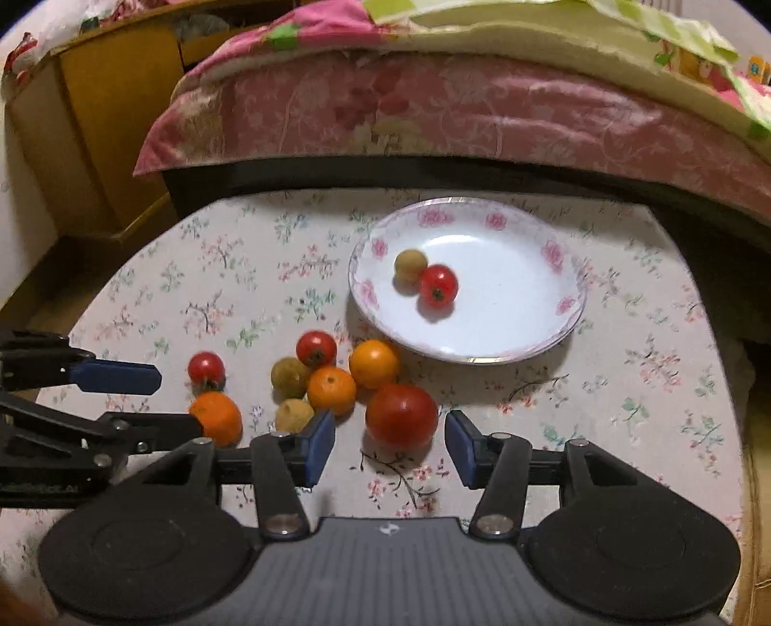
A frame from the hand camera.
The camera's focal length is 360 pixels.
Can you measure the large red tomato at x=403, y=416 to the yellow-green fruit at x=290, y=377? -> around 3.3 inches
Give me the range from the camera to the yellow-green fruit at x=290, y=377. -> around 8.9 inches
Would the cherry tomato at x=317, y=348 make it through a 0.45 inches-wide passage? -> no
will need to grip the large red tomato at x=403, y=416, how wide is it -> around 1.6 inches
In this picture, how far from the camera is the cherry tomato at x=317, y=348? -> around 9.2 inches
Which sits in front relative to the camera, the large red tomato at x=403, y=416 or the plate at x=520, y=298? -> the large red tomato
